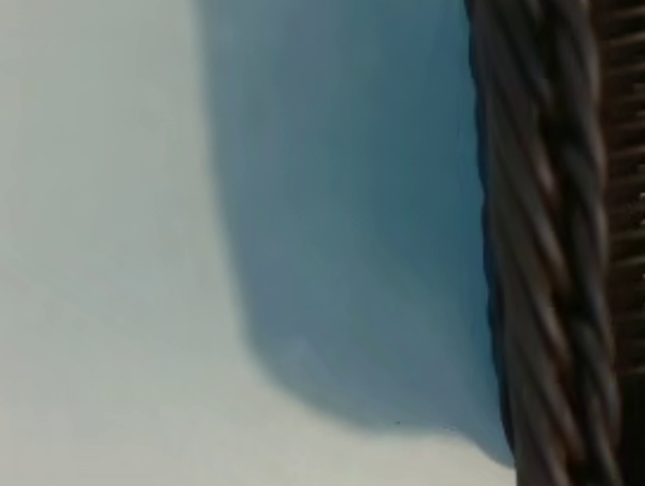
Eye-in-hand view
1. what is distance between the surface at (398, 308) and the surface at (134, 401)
6.5 centimetres.
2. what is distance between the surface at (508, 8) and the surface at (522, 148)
2.2 centimetres.
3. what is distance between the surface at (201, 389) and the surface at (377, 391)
4.2 centimetres.
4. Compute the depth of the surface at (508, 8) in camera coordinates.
19.3 centimetres.
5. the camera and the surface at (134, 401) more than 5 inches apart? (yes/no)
Yes.
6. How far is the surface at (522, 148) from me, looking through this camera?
19.5 centimetres.
